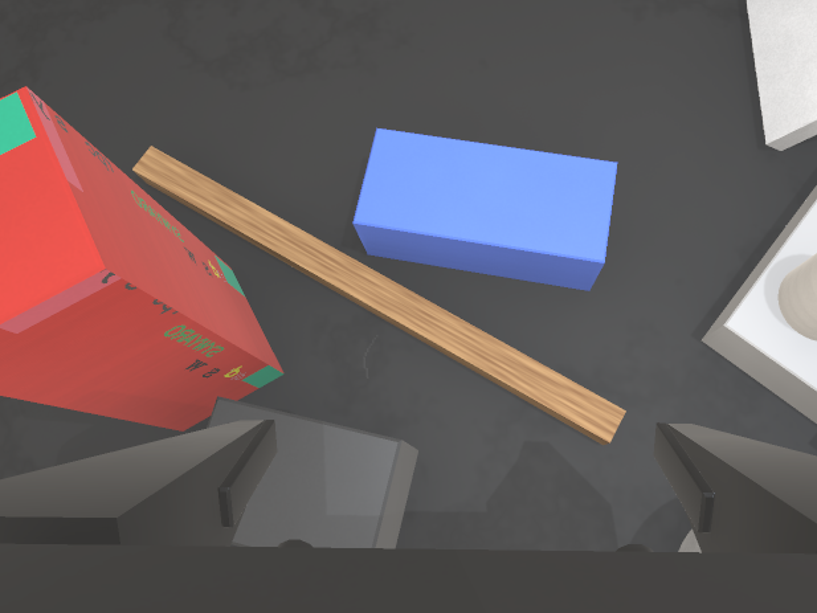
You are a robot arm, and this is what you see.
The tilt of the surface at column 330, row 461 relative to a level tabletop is 0 deg.
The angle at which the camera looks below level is 73 deg.
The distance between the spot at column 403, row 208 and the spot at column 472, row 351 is 5 centimeters.
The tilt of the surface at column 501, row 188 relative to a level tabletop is 0 deg.
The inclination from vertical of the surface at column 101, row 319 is 0 deg.
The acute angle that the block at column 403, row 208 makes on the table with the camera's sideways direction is 12 deg.
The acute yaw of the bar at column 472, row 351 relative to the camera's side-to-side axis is 32 deg.
